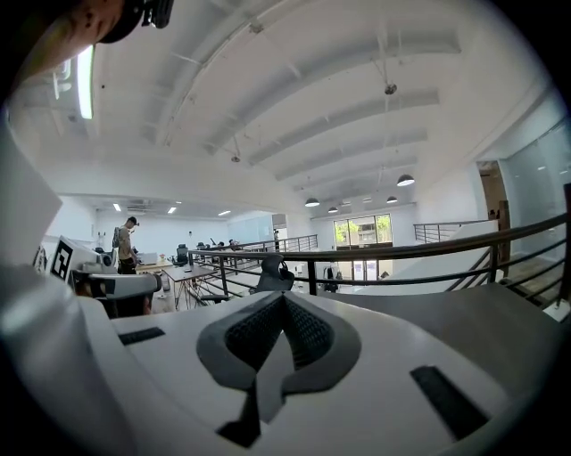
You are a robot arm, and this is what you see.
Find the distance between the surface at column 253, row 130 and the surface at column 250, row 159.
1.41 m.
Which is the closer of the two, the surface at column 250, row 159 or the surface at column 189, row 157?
The surface at column 189, row 157.
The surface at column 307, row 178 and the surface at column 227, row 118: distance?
4.23 m.
